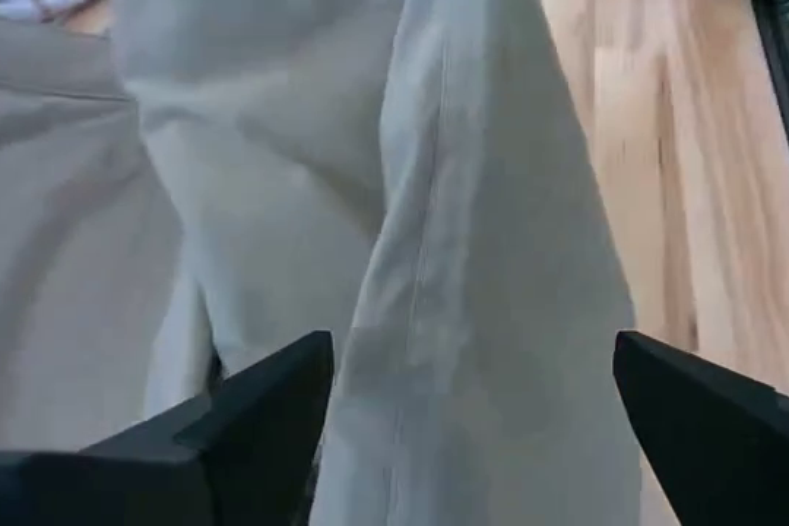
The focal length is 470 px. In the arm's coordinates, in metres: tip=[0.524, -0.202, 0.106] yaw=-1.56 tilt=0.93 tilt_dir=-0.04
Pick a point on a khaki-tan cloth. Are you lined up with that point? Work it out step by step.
Khaki-tan cloth: pixel (69, 224)
Going straight down, the gripper lands at: (465, 381)
Offset right in the picture: about -0.185 m
Offset up in the picture: about 0.103 m
Picture right, in the arm's axes = (cos(yaw), sin(yaw)) = (cos(-1.56), sin(-1.56)) = (0.011, -1.000)
Picture up, in the arm's axes = (-sin(yaw), cos(yaw)) = (1.000, 0.011)
Move = offset right * picture right + offset up * picture up = -0.185 * (0.011, -1.000) + 0.103 * (1.000, 0.011) = (0.101, 0.186) m
Target = tip + move = (0.524, -0.202) + (0.101, 0.186) = (0.625, -0.016) m
Length of the move = sqrt(0.101^2 + 0.186^2) = 0.212 m
Lined up (within 0.02 m)? 0.212 >= 0.02, so no
